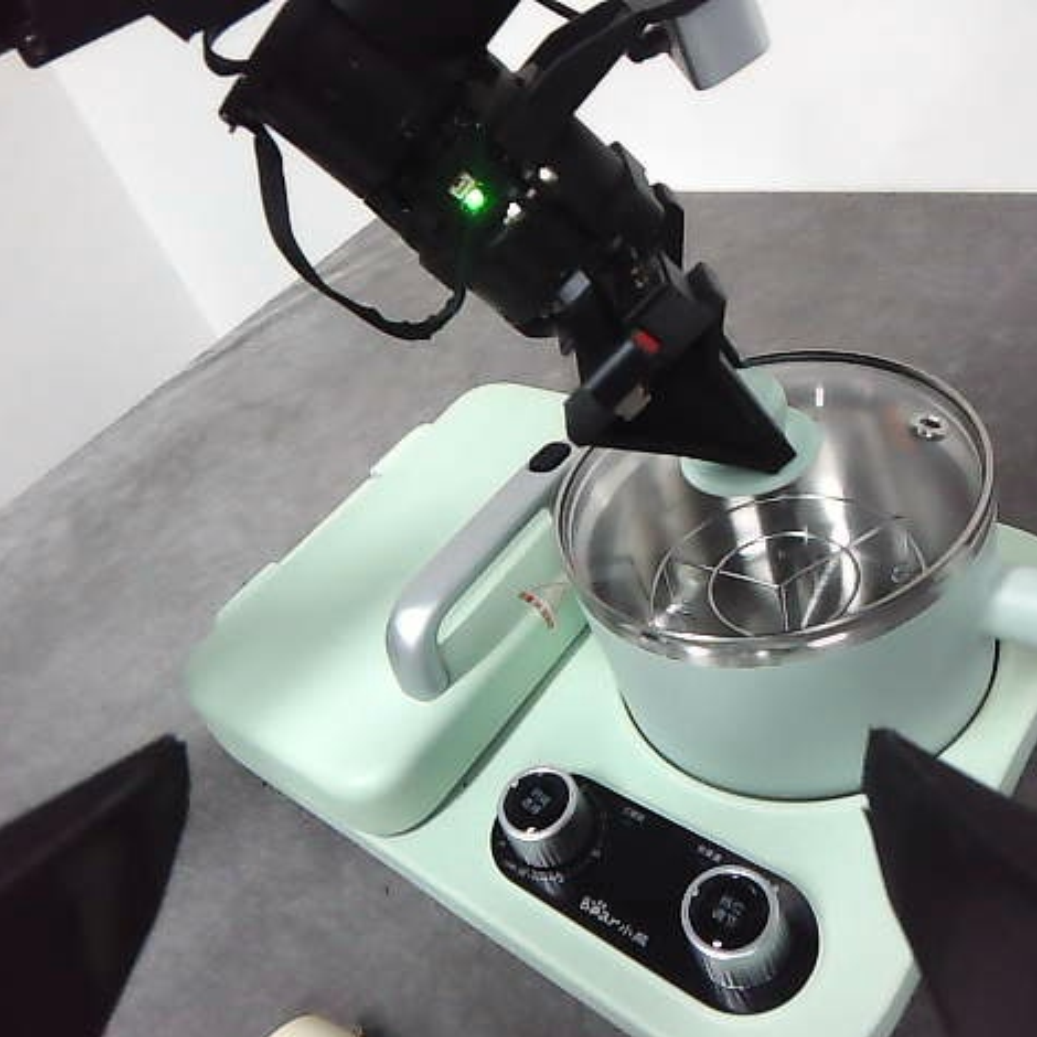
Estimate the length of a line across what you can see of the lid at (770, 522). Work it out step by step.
True size ≈ 15.1 cm
Opposite edges: (598, 619), (970, 411)
Size in pixels = √((970 - 598)² + (619 - 411)²) = 426 px
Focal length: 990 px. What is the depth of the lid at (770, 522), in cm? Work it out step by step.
Distance from the camera = focal length · true size / size in pixels = 990 · 15.1 / 426 = 35.1 cm
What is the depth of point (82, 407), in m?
1.603
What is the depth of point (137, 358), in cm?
164.8
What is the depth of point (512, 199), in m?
0.300
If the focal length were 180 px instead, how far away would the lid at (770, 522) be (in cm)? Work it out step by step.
Distance from the camera = focal length · true size / size in pixels = 180 · 15.1 / 426 = 6.4 cm
